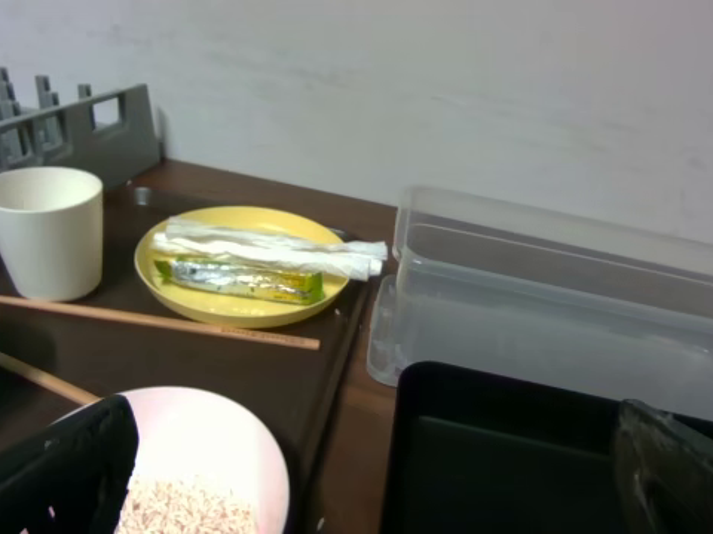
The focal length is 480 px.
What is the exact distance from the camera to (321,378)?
33.4 centimetres

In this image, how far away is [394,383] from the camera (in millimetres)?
338

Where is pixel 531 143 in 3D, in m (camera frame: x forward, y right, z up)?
(0.540, 0.198, 0.141)

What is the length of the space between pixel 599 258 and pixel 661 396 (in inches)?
5.26

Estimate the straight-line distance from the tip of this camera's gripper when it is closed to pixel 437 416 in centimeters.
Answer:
24.1

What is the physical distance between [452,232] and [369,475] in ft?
0.733

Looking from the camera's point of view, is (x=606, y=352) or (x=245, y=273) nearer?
(x=606, y=352)

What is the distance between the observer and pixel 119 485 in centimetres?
9.5

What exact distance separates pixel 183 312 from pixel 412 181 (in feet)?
1.083

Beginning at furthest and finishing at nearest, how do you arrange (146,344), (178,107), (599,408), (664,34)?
(178,107), (664,34), (146,344), (599,408)

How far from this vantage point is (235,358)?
0.340 meters

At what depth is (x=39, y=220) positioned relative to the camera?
31.5 centimetres

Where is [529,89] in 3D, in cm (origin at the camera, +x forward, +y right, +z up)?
(51.5, 18.8, 19.2)

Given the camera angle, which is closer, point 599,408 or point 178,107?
point 599,408

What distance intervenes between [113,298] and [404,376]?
235 millimetres

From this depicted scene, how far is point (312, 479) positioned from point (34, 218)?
0.789ft

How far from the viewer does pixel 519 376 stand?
0.344 m

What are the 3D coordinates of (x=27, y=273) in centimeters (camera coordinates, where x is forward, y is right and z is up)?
(33.9, -22.9, -0.5)

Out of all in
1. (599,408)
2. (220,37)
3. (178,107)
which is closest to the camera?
(599,408)

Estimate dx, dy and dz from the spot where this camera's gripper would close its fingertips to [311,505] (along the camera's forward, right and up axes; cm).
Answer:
(16.0, -2.6, -9.1)

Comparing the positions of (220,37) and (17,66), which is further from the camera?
(17,66)

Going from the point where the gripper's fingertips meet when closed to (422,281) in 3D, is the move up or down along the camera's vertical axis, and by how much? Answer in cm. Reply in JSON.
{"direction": "up", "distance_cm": 2.5}

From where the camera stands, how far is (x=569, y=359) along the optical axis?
330 millimetres

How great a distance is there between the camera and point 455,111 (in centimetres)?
54.2

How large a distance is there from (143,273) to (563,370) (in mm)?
322

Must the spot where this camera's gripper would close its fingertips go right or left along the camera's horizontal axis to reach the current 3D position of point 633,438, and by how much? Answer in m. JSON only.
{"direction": "right", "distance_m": 0.047}

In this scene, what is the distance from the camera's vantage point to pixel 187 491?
0.243 metres
